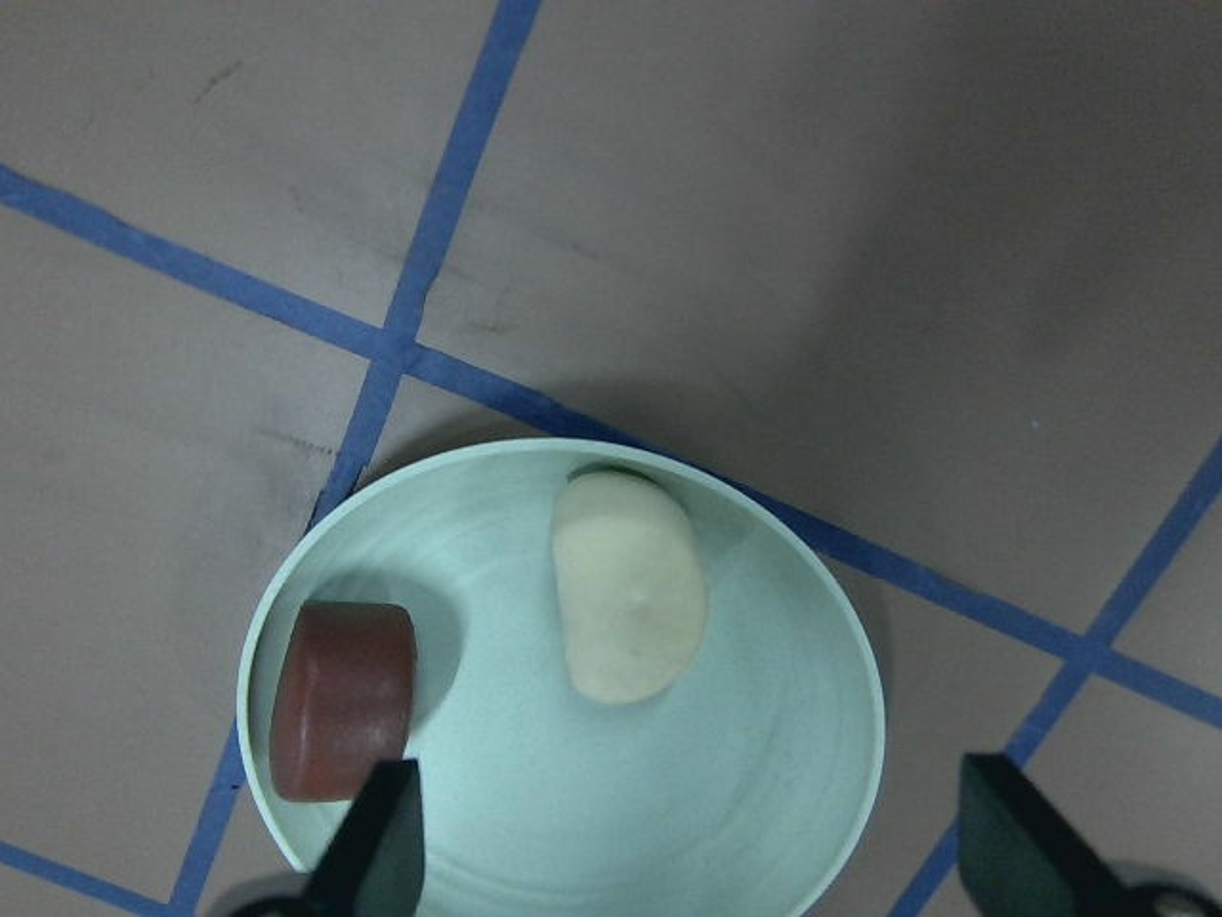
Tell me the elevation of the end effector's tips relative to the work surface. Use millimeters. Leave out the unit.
120

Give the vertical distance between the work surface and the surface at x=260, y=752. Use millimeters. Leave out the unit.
26

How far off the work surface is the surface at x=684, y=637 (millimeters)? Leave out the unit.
39

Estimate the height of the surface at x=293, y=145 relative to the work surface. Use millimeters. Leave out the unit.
0

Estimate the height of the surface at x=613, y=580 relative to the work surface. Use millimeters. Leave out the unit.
41

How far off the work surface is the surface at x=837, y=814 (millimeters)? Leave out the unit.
19

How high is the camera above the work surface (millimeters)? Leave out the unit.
256

